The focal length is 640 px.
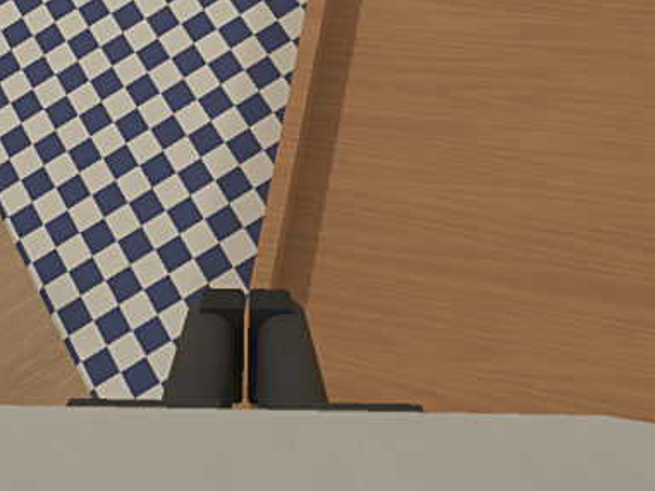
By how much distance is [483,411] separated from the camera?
21.2 cm

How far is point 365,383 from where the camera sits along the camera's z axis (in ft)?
0.703

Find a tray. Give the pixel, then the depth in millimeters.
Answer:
(547,177), 228 millimeters

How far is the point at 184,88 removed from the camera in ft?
0.794

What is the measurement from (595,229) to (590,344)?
0.124ft

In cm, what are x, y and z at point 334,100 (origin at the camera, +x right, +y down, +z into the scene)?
(0.2, -5.3, 23.6)

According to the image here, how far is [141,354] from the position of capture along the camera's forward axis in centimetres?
22.0

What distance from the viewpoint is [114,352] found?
0.221m

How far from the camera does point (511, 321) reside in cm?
21.8

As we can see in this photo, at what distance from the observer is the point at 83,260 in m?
0.228

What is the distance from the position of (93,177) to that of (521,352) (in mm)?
163

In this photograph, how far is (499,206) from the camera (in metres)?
0.226

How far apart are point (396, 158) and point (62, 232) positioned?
0.126 meters

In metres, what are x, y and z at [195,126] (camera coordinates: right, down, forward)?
(-0.050, -0.045, 0.239)
